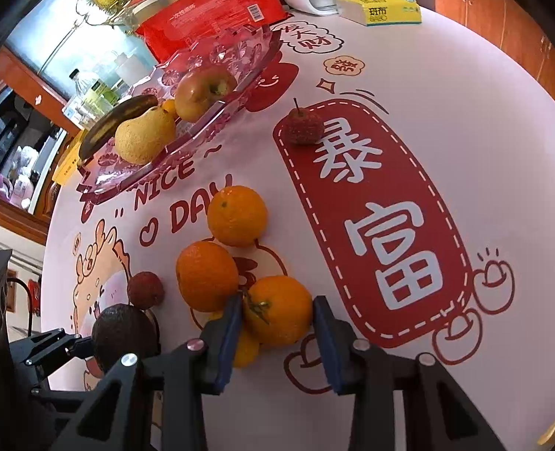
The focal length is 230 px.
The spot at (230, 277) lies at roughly 13 centimeters from the camera.
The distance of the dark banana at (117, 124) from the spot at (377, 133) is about 27 centimeters.
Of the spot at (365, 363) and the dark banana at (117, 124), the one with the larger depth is the dark banana at (117, 124).
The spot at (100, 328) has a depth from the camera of 12 centimeters.
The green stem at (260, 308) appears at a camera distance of 11 centimeters.
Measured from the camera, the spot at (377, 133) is 17 centimeters away.
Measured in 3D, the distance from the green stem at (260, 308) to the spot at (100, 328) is 14 centimeters.
